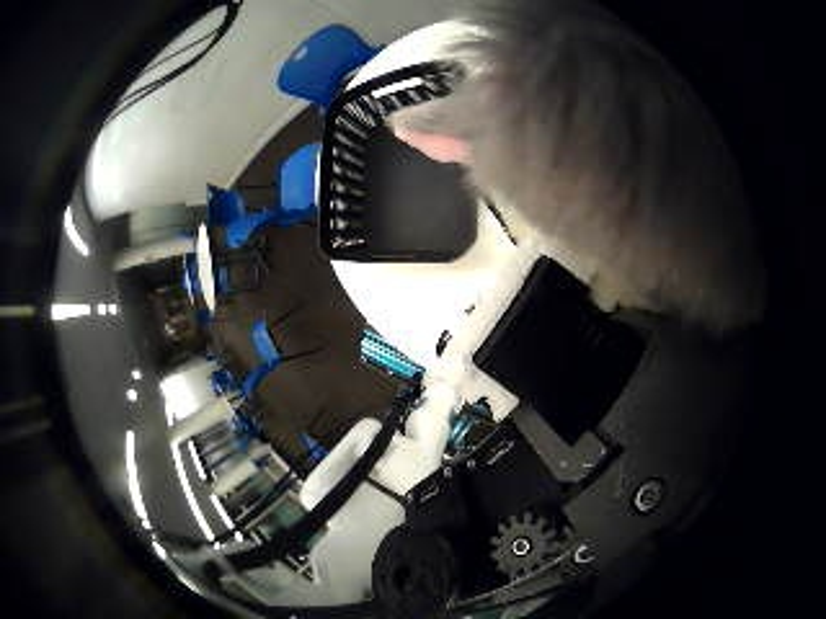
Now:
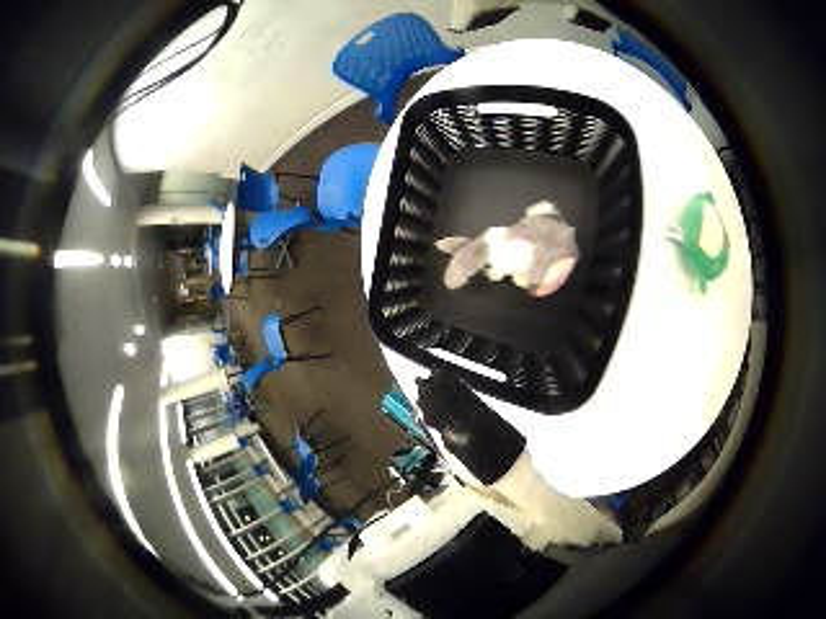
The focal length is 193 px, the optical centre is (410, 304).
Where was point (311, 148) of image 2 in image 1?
[267, 160]
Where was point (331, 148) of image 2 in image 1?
[285, 155]
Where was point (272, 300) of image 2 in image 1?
[256, 312]
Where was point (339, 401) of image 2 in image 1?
[338, 392]
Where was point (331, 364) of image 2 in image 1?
[323, 358]
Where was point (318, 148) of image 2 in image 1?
[273, 158]
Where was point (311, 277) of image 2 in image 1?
[288, 279]
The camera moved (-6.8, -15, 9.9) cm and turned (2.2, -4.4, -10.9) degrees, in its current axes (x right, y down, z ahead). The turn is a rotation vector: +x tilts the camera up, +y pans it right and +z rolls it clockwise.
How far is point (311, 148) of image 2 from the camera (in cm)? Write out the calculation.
In image 1: (267, 160)
Lens distortion: too large to triangulate
Depth ~ 200.1 cm
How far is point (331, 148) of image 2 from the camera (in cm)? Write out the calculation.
In image 1: (285, 155)
Lens distortion: too large to triangulate
Depth ~ 177.8 cm
